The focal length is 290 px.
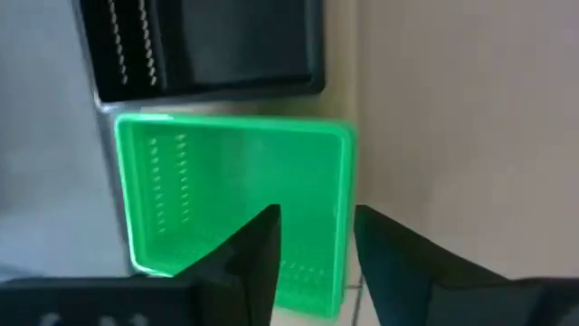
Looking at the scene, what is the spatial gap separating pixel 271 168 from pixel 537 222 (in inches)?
8.86

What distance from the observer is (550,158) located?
0.743ft

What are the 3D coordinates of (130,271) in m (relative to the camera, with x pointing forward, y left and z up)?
(0.404, 0.224, -0.146)

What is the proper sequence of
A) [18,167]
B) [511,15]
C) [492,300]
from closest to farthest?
1. [492,300]
2. [511,15]
3. [18,167]

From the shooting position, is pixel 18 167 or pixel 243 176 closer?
pixel 243 176

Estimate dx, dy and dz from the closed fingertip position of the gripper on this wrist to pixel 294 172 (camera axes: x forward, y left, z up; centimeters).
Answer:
(13.4, 0.8, 1.4)

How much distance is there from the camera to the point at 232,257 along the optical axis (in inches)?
2.60

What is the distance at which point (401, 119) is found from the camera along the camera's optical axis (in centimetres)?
25.6

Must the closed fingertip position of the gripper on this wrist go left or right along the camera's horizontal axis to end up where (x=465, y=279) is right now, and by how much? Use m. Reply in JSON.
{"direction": "right", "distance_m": 0.023}

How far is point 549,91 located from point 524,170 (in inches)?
2.44

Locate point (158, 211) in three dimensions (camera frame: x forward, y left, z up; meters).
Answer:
(0.249, 0.114, -0.039)

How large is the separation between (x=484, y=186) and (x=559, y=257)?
0.082 metres

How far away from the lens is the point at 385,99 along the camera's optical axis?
256 mm

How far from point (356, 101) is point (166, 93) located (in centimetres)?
16.2

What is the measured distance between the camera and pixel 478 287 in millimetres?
46

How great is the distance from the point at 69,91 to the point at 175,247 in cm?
27.9

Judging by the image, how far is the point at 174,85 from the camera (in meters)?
0.266

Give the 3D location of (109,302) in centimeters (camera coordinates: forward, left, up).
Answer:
(3.5, 2.2, -1.7)

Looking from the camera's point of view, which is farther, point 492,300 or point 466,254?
point 466,254

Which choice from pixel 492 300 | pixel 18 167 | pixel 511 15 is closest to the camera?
pixel 492 300

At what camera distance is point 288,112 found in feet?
0.795

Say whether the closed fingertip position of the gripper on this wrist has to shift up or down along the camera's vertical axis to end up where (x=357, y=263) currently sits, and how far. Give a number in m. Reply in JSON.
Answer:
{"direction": "down", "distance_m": 0.068}

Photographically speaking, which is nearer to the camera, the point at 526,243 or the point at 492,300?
the point at 492,300

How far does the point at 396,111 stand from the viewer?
25.6 cm

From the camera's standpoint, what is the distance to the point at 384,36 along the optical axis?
24.5 centimetres

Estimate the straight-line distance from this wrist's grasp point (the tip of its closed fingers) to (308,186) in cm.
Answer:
13.4

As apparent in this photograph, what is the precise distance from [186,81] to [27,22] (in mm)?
289
